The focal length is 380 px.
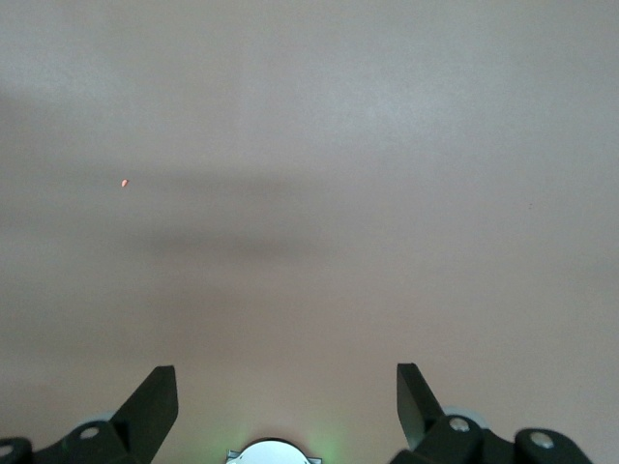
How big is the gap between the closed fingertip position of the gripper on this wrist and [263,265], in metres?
0.459

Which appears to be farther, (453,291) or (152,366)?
(152,366)

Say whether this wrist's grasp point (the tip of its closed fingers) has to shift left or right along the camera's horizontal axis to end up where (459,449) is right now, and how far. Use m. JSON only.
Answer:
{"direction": "right", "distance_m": 0.048}

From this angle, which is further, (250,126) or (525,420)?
(525,420)

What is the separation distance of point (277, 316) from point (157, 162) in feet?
1.037

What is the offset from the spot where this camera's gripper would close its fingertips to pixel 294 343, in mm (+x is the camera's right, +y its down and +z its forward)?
(-19, 132, 486)

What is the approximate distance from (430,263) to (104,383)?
0.621m

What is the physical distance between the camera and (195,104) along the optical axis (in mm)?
559

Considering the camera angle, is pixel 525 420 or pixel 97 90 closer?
pixel 97 90

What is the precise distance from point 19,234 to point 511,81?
0.809 metres

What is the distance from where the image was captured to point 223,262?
61.8 cm

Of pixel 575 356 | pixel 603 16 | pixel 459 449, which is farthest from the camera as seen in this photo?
pixel 575 356

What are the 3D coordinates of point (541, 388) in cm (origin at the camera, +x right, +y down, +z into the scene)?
(40.6, 27.4, 65.6)

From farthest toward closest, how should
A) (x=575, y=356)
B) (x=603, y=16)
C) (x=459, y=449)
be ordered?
(x=575, y=356)
(x=603, y=16)
(x=459, y=449)

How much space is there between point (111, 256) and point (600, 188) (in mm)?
787

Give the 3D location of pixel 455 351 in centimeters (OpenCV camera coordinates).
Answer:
(24.7, 20.4, 64.4)

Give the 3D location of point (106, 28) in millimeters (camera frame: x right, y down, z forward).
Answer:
(-298, -298, 538)

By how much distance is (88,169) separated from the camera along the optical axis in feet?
1.928

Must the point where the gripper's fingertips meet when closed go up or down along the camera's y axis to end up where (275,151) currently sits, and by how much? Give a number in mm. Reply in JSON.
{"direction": "up", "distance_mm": 185}

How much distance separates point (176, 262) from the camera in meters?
0.621

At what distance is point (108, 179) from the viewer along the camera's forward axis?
59.1 cm

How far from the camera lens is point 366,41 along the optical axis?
53.1 cm

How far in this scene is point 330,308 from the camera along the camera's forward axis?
24.89 inches

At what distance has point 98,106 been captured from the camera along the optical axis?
56.5 cm

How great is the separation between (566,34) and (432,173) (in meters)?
0.259

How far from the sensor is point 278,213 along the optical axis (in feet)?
1.953

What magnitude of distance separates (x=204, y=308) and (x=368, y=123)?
1.333 feet
